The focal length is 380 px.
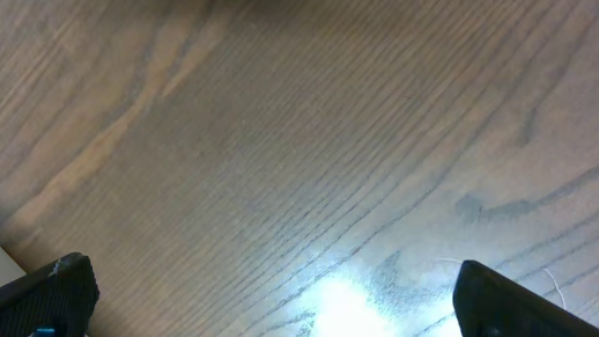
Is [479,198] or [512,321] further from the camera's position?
[479,198]

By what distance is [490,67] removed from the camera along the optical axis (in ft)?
0.76

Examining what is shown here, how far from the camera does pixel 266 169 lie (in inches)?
9.90

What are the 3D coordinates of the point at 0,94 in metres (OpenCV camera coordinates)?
(-0.221, -0.054, 0.256)

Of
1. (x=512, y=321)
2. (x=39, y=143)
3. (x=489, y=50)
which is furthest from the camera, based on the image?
(x=39, y=143)

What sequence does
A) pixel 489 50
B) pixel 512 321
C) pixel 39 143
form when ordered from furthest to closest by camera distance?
pixel 39 143
pixel 489 50
pixel 512 321

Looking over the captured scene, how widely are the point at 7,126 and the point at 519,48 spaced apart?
0.35m

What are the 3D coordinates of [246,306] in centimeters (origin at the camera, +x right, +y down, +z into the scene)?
(-3.8, 9.8, 26.9)

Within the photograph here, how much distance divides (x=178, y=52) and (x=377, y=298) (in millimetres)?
212

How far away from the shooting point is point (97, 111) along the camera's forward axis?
9.96 inches

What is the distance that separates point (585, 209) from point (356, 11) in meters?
0.18

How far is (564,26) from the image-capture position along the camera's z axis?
0.23 meters

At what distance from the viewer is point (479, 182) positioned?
9.59 inches

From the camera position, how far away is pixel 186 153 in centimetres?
25.3

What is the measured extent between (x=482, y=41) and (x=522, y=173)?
0.08 m

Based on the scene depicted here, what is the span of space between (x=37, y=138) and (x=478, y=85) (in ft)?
0.99

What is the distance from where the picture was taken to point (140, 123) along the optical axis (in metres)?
0.25

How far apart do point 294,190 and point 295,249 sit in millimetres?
41

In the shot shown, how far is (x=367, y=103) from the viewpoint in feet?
0.79

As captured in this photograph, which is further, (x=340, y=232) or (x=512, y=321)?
(x=340, y=232)

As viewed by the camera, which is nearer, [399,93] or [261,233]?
[399,93]

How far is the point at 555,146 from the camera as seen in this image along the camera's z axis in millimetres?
237

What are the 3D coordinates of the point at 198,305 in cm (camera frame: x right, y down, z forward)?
(-7.4, 9.9, 27.1)
